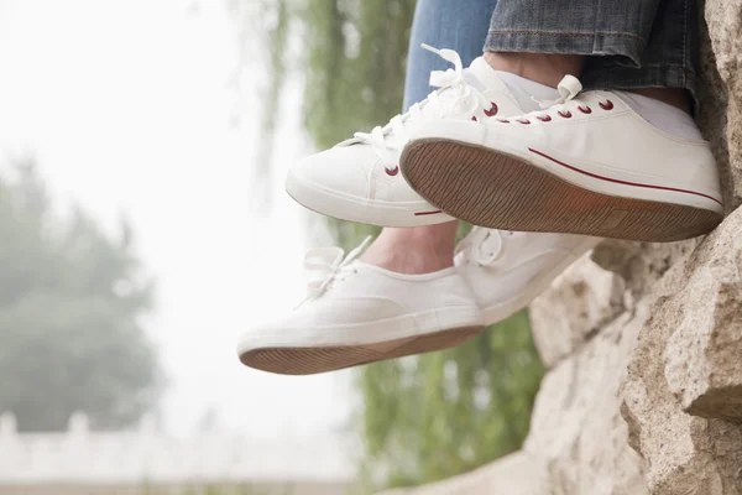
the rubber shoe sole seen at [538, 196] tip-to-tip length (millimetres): 266
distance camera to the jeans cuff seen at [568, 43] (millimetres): 1123
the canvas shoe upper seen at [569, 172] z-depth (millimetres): 1076
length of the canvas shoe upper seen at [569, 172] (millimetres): 274
